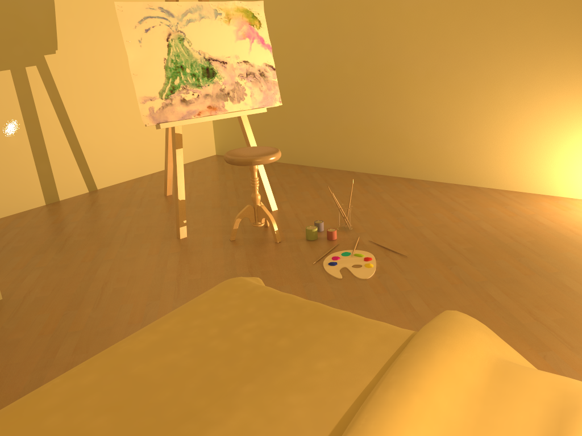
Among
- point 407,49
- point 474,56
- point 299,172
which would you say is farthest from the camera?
point 299,172

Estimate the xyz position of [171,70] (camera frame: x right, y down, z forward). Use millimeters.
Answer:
(-739, -911, 3114)

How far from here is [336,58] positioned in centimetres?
439

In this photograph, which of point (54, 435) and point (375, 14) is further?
point (375, 14)

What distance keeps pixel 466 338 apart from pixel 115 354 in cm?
91

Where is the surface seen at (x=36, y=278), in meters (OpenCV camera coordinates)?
(-1.42, 0.34, 2.82)

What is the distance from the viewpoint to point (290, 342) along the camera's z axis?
1.35m

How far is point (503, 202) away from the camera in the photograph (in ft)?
11.8

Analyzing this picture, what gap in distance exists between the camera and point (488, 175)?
3.92 metres

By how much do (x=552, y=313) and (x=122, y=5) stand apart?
9.14ft

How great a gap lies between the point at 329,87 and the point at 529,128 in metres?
1.72

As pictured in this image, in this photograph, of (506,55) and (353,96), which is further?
(353,96)

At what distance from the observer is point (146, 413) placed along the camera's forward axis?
1118 millimetres

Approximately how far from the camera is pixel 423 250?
2.89 m

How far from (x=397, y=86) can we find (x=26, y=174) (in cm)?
306

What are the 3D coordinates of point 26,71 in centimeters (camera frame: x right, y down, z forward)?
(-203, -113, 387)

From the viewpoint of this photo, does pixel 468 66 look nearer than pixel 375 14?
Yes

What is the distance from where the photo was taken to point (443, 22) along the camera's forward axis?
3775mm

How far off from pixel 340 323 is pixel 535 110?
290 centimetres

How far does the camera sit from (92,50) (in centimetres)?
427

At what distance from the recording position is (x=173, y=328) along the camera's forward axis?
144 cm

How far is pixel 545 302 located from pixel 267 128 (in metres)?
3.38

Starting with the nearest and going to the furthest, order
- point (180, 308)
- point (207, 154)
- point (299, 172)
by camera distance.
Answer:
1. point (180, 308)
2. point (299, 172)
3. point (207, 154)
